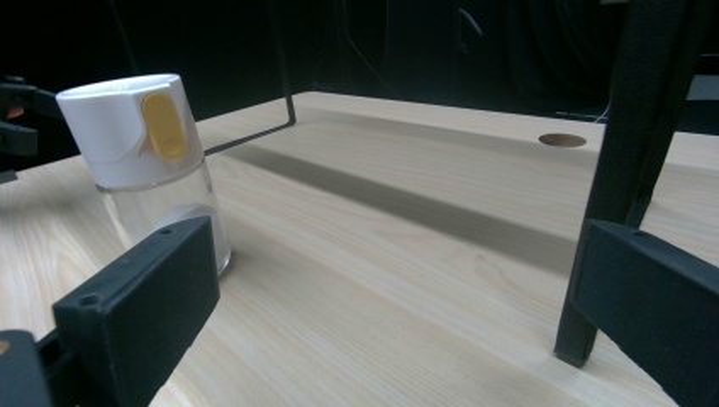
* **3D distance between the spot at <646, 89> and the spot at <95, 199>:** 53.8 centimeters
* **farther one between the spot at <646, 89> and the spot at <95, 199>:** the spot at <95, 199>
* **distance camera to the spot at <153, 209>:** 26.9 centimeters
